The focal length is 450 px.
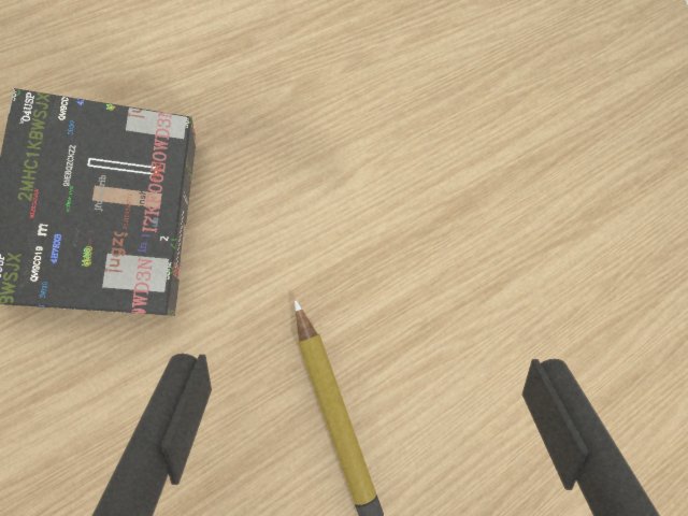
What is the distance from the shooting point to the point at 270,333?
0.198m

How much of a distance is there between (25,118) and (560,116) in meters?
0.255

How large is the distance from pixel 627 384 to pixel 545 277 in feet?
0.236

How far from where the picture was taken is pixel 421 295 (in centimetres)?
21.8

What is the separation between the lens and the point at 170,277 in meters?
0.168

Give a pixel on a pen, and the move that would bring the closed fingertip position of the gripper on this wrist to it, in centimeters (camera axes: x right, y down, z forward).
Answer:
[337, 417], offset (-0.9, 3.6, 6.9)

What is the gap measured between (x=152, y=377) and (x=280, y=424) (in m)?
0.057

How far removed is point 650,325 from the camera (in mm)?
247

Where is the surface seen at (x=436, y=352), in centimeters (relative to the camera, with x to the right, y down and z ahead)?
(4.5, 4.5, 21.6)

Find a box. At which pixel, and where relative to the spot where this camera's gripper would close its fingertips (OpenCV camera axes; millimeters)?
(92, 204), offset (-99, -51, 44)

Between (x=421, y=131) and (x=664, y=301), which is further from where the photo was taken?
(x=664, y=301)

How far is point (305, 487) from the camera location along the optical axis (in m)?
0.193

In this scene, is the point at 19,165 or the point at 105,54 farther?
the point at 105,54

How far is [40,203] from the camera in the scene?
0.161 m

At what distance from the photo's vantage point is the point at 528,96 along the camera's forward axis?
24.9cm

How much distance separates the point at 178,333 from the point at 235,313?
0.081 ft

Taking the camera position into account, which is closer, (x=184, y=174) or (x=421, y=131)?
(x=184, y=174)

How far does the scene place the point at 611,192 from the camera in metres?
0.254

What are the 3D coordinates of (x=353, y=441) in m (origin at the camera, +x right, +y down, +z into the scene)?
(0.004, 0.078, 0.191)
